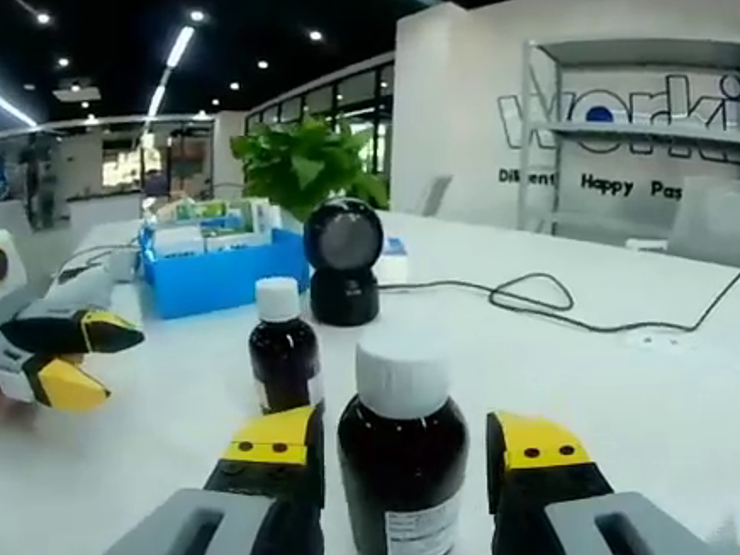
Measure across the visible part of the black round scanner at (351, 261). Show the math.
True size ≈ 7.3 cm
Edge pixels: (309, 261), (375, 261)
Size in pixels = 375 − 309 = 66 px
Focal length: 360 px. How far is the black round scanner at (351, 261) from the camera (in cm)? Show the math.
Distance = focal length × true size / size in pixels = 360 × 7.3 / 66 = 39.8 cm
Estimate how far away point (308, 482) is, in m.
0.064
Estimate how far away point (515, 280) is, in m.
0.552
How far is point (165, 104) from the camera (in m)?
5.031
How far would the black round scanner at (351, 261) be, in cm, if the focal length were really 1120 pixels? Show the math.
Distance = focal length × true size / size in pixels = 1120 × 7.3 / 66 = 123.9 cm
